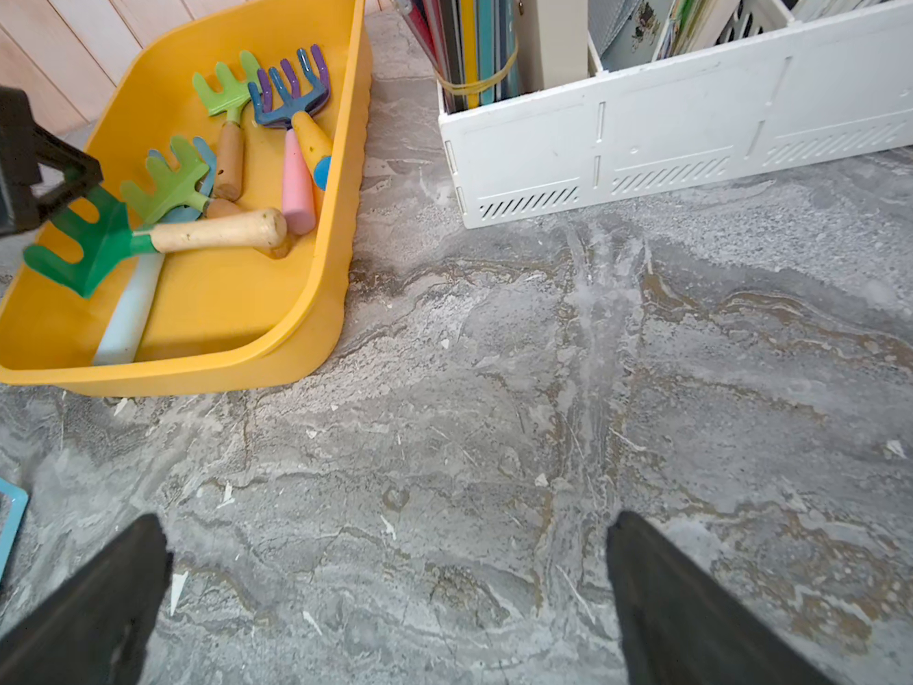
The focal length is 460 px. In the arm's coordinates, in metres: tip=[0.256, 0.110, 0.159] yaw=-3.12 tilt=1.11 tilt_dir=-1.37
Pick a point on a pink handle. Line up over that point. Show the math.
Pink handle: at (296, 183)
Spot straight below the gripper: (501, 589)
Gap right in the picture ≈ -0.121 m
Gap up in the picture ≈ 0.249 m
Picture right, in the arm's axes = (cos(yaw), sin(yaw)) = (cos(-3.12), sin(-3.12)) = (-1.000, -0.022)
Picture up, in the arm's axes = (-sin(yaw), cos(yaw)) = (0.022, -1.000)
Move = gap right × picture right + gap up × picture up = -0.121 × (-1.000, -0.022) + 0.249 × (0.022, -1.000) = (0.126, -0.246) m
Target = tip + move = (0.256, 0.110) + (0.126, -0.246) = (0.382, -0.136) m
Distance to move = √(0.126² + (-0.246)²) = 0.276 m
Lined up before moving (within 0.02 m)? 0.276 ≥ 0.02, so no
